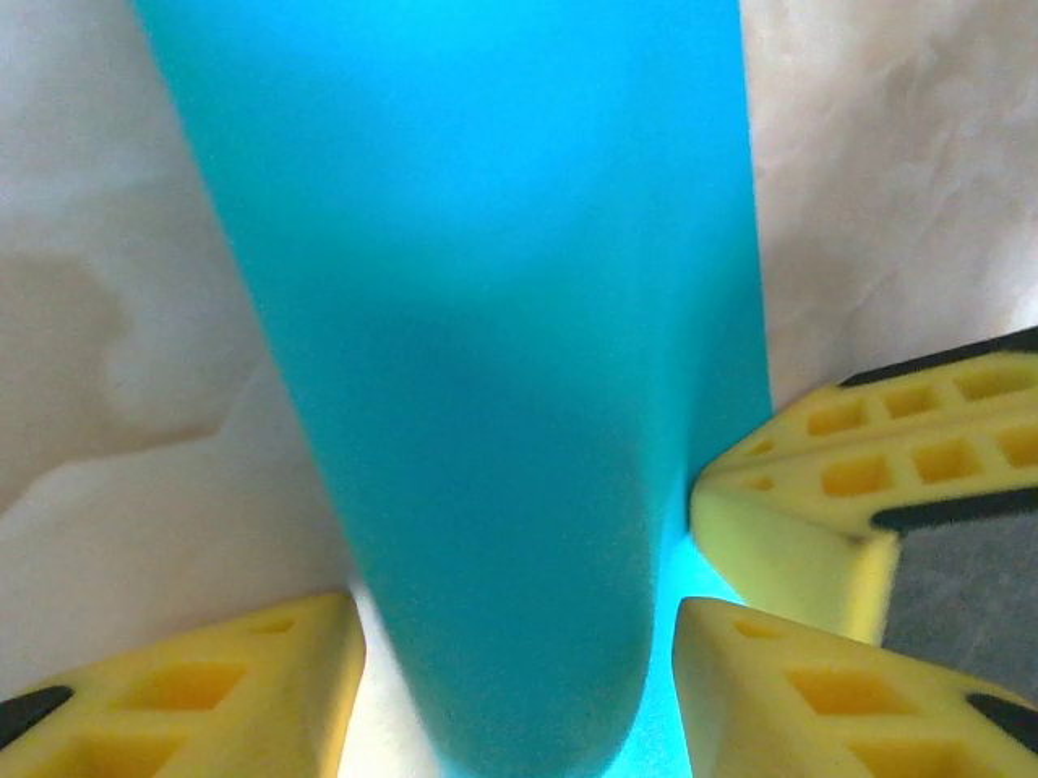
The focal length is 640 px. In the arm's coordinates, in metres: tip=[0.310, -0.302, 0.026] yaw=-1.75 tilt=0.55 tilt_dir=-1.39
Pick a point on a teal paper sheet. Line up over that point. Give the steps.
Teal paper sheet: pixel (484, 201)
Going straight down, the gripper lands at: (480, 591)
Error right in the picture ≈ 0.000 m
Error up in the picture ≈ 0.060 m
Picture right, in the arm's axes = (cos(yaw), sin(yaw)) = (cos(-1.75), sin(-1.75)) = (-0.178, -0.984)
Picture up, in the arm's axes = (-sin(yaw), cos(yaw)) = (0.984, -0.178)
Move = error right × picture right + error up × picture up = 0.000 × (-0.178, -0.984) + 0.060 × (0.984, -0.178) = (0.059, -0.011) m
New position = tip + move = (0.310, -0.302) + (0.059, -0.011) = (0.369, -0.313) m
Distance to move = √(0.059² + (-0.011)²) = 0.060 m
Lined up before moving (within 0.02 m)? 0.060 ≥ 0.02, so no
